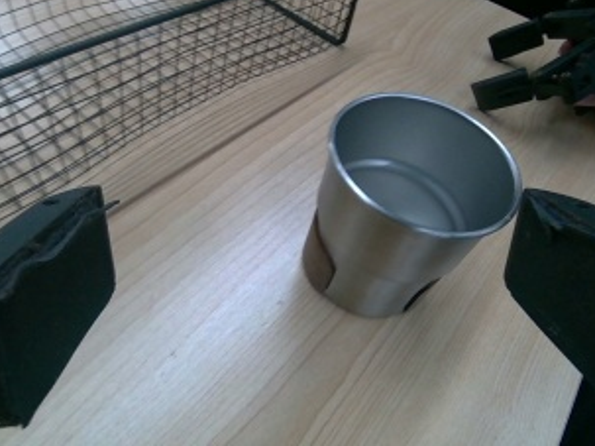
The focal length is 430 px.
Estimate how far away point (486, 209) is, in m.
0.183
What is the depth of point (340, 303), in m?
0.212
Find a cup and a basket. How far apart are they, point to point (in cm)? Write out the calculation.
Cup: pixel (409, 203), depth ≈ 21.8 cm
Basket: pixel (63, 93), depth ≈ 28.4 cm
Offset across the image ≈ 22.4 cm
Depth offset = 28.4 - 21.8 = 6.6 cm
Straight-line distance = sqrt(offset across the image^2 + depth offset^2) = sqrt(22.4^2 + 6.6^2) = 23.4 cm
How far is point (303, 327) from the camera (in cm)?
20.8
